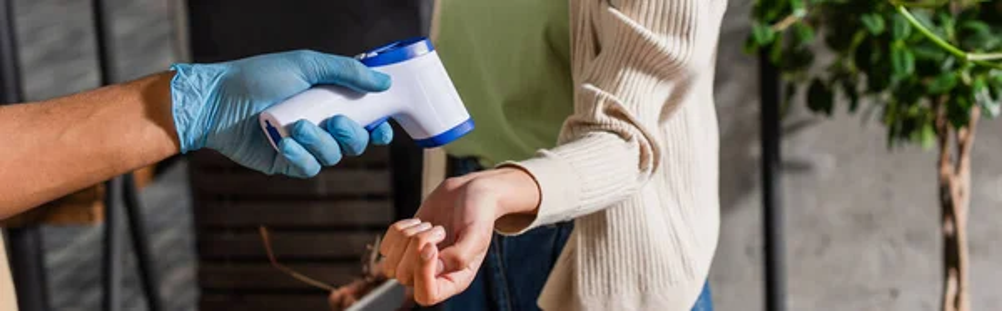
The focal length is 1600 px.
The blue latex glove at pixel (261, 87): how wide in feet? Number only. 0.3
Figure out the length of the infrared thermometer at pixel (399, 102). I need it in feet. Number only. 0.5
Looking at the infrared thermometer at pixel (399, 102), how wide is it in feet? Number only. 0.3
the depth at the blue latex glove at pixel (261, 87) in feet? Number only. 4.1
